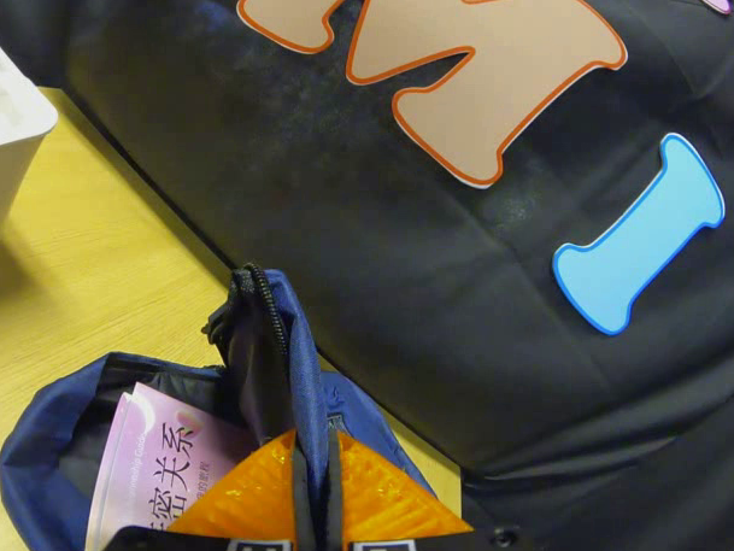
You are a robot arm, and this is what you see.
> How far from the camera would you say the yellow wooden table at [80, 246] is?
Along the camera's viewing axis, the yellow wooden table at [80, 246] is 0.362 m out.
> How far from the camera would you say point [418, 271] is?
Along the camera's viewing axis, point [418, 271] is 0.499 m out.
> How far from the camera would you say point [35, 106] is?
Along the camera's viewing axis, point [35, 106] is 0.172 m out.
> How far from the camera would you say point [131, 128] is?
Along the camera's viewing axis, point [131, 128] is 0.490 m out.
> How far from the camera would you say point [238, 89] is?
Along the camera's viewing axis, point [238, 89] is 0.421 m out.
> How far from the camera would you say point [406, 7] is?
Along the camera's viewing axis, point [406, 7] is 0.317 m out.
